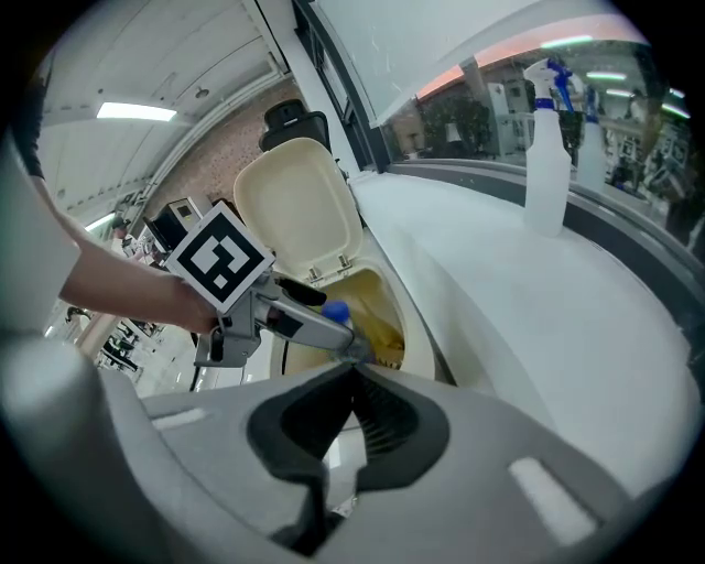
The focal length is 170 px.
### how far between the spot at [462, 268] and the spot at [446, 198]
(Unit: centimeters)
32.0

### how far between the spot at [502, 224] and the spot at [302, 326]
(Unit: centimeters)
39.7

### how far between the spot at [464, 313] and the spot at [355, 188]
(Unit: centimeters)
117.1

